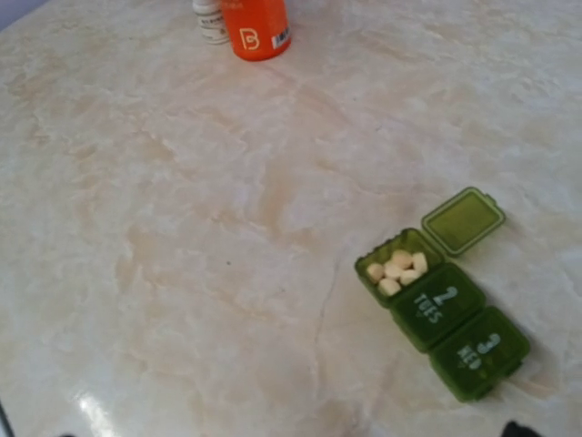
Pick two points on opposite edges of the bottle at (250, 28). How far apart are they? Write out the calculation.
Actual size ~ 5.0 cm
Edges: (228, 32), (287, 22)
Size in the image = sqrt((287 - 228)**2 + (32 - 22)**2) = 60 px
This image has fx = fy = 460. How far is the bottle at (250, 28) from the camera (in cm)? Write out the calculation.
Distance = focal length * actual size / size in the image = 460 * 5.0 / 60 = 38.3 cm
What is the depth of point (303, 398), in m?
0.217
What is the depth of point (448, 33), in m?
0.367
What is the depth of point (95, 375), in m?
0.243
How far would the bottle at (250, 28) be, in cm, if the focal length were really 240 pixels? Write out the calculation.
Distance = focal length * actual size / size in the image = 240 * 5.0 / 60 = 20.0 cm
